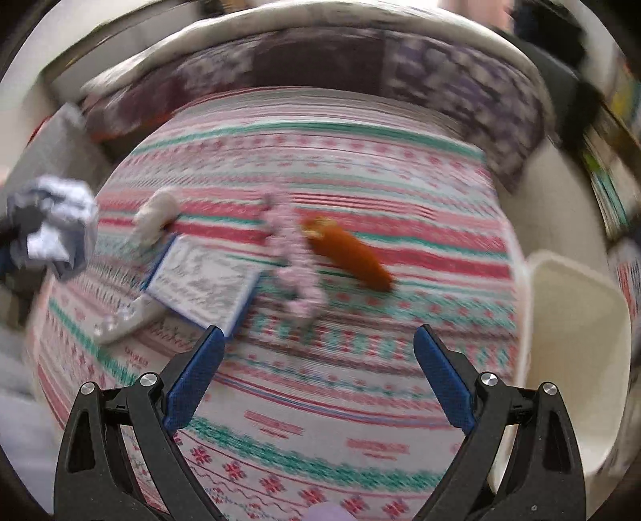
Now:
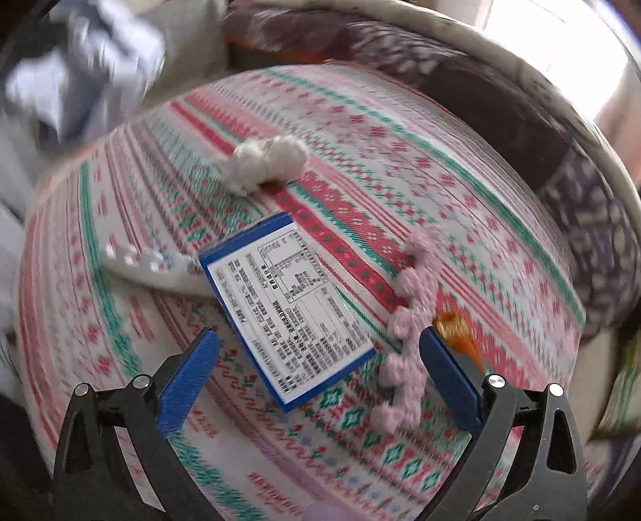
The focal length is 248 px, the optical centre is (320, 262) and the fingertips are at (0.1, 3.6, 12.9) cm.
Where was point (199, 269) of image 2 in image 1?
[148, 299]
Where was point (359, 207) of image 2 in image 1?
[225, 200]
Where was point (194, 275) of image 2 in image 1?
[148, 304]
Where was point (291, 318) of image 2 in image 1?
[202, 284]
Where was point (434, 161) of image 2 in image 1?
[264, 134]
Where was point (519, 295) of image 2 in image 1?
[380, 173]
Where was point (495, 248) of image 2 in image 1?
[338, 156]
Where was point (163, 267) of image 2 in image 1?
[130, 314]
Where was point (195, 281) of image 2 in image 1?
[150, 307]
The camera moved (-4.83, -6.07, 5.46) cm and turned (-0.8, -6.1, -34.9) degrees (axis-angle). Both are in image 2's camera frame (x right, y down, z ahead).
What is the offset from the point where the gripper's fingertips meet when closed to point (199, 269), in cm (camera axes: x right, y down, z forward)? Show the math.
In image 1: (148, 299)
Lens distortion: too large to triangulate
Depth: about 14.4 cm
Right of the camera: about -7.7 cm
Down from the camera: about 0.5 cm
Offset = (right, down, depth) - fingertips = (-7.7, 0.5, 14.4) - (0.1, 3.6, 12.9) = (-7.8, -3.1, 1.5) cm
Between the fingers? no
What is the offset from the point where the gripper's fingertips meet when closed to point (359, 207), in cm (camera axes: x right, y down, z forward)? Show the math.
In image 1: (225, 200)
Lens distortion: too large to triangulate
Depth: about 18.4 cm
Right of the camera: about 3.0 cm
Down from the camera: about -4.2 cm
Offset = (right, down, depth) - fingertips = (3.0, -4.2, 18.4) - (0.1, 3.6, 12.9) = (2.9, -7.8, 5.5) cm
Between the fingers? no
